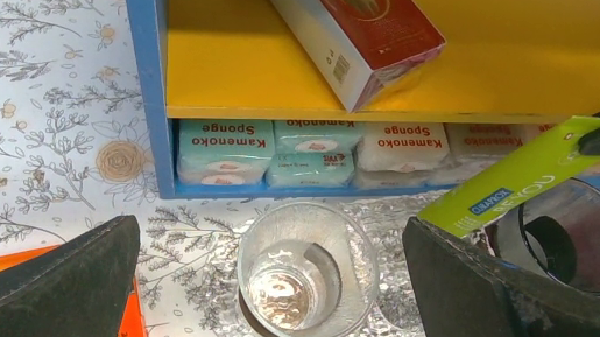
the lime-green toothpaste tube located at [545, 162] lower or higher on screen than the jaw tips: higher
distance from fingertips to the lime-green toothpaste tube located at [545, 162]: 149 mm
